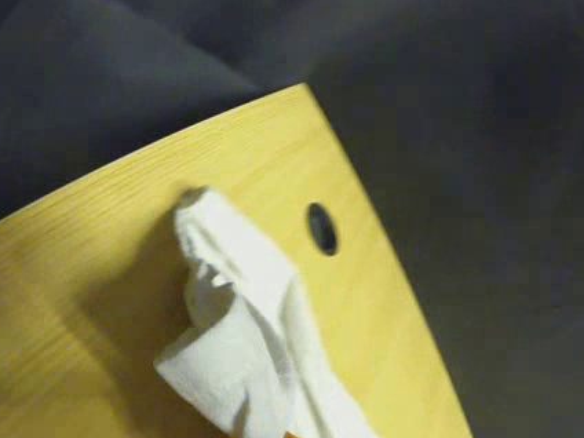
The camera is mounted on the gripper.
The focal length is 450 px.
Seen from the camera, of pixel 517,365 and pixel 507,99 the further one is pixel 517,365.
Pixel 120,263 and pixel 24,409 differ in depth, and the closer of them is pixel 24,409.
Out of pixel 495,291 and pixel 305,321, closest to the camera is pixel 305,321.
